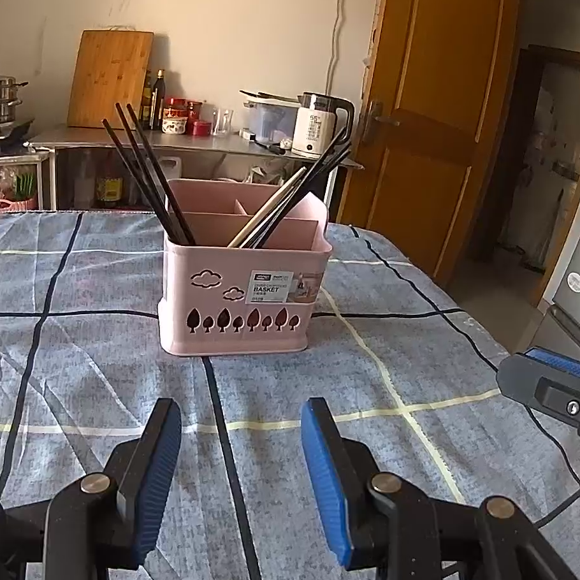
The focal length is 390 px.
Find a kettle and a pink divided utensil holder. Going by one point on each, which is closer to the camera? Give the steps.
Kettle: at (317, 115), depth ≈ 125.5 cm
Pink divided utensil holder: at (229, 302), depth ≈ 35.1 cm
Depths: 35.1 < 125.5
Closer: pink divided utensil holder
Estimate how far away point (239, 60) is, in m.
1.480
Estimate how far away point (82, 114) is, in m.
1.400
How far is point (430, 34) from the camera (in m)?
1.197
